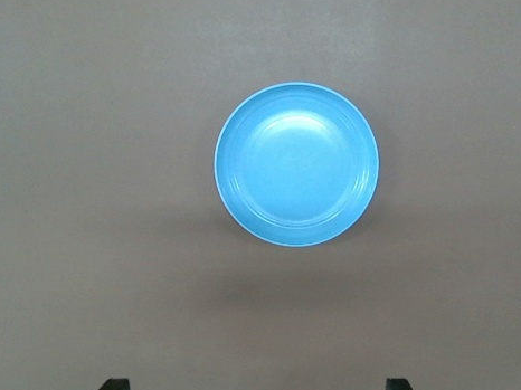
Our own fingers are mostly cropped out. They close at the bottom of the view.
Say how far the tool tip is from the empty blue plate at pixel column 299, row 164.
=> 0.395m
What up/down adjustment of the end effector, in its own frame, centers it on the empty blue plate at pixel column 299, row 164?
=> 0.102m up
